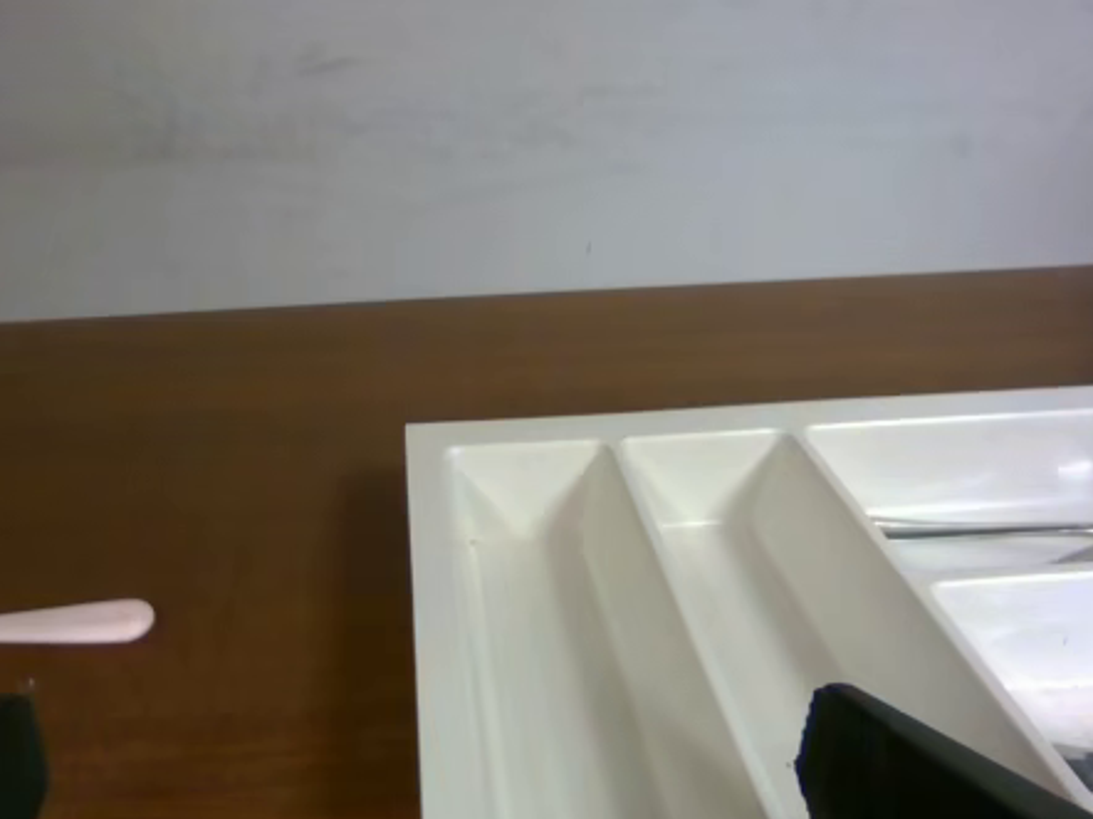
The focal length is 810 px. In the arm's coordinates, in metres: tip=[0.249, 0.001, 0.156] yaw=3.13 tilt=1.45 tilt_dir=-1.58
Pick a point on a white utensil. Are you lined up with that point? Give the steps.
White utensil: pixel (114, 619)
Where the gripper would land, going straight down: below the image
Offset right in the image ~ -0.138 m
Offset up in the image ~ 0.184 m
Image right, in the arm's axes = (cos(yaw), sin(yaw)) = (cos(3.13), sin(3.13)) = (-1.000, 0.012)
Image up, in the arm's axes = (-sin(yaw), cos(yaw)) = (-0.012, -1.000)
Move = offset right * image right + offset up * image up = -0.138 * (-1.000, 0.012) + 0.184 * (-0.012, -1.000) = (0.136, -0.186) m
Target = tip + move = (0.249, 0.001) + (0.136, -0.186) = (0.385, -0.185) m
Distance to move = sqrt(0.136**2 + (-0.186)**2) = 0.230 m
Lined up (within 0.02 m)? 0.230 >= 0.02, so no
